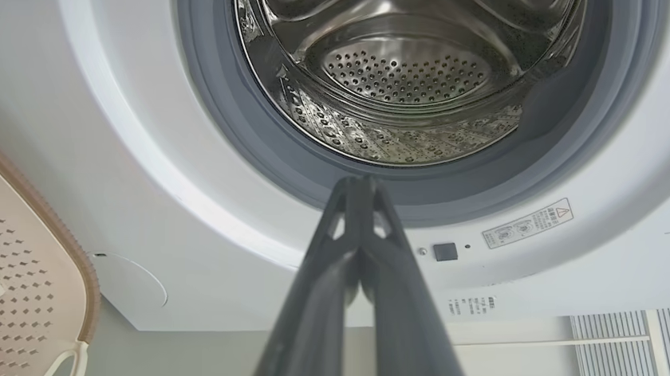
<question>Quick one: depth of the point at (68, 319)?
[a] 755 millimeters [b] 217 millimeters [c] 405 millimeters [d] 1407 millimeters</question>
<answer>[c]</answer>
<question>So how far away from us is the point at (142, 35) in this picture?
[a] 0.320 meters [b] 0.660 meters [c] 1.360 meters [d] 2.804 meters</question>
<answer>[a]</answer>
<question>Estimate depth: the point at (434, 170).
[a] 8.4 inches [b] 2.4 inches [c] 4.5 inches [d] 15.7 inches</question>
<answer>[d]</answer>
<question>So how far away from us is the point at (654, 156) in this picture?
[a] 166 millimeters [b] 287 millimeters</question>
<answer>[b]</answer>
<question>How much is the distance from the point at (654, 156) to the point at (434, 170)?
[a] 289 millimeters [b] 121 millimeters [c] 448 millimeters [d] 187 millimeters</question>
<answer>[d]</answer>
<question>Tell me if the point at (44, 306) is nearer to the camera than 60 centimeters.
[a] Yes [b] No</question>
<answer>[a]</answer>
